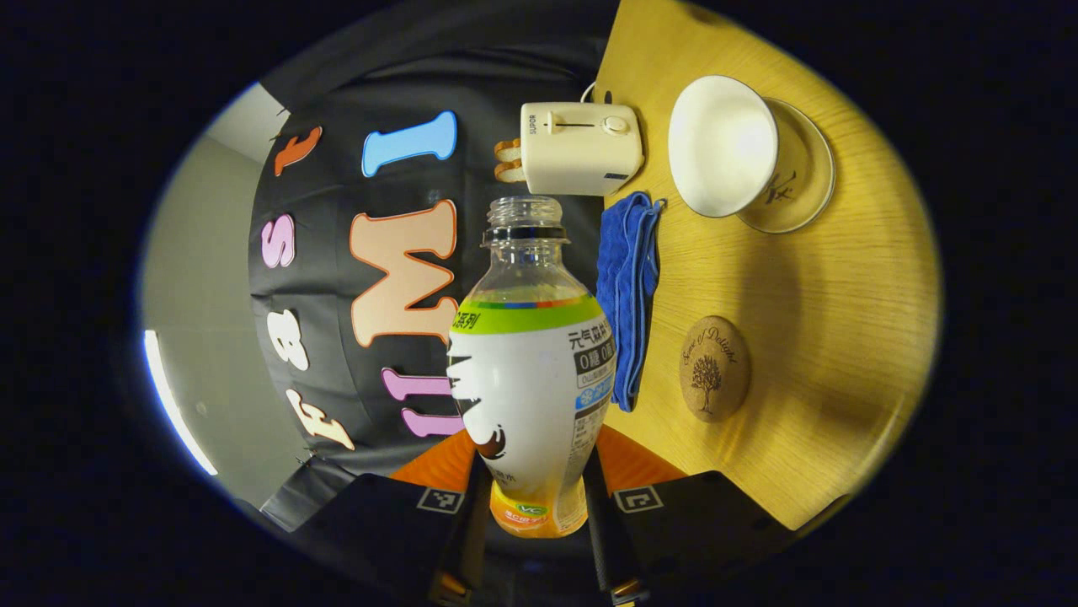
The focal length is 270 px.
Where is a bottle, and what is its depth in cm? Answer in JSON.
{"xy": [530, 379], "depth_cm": 7.2}
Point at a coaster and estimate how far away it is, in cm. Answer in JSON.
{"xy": [714, 367], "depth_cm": 16.6}
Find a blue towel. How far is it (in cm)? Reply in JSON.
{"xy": [627, 295], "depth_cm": 30.3}
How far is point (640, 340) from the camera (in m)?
0.304
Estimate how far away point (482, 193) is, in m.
0.559
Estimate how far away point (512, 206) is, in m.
0.086
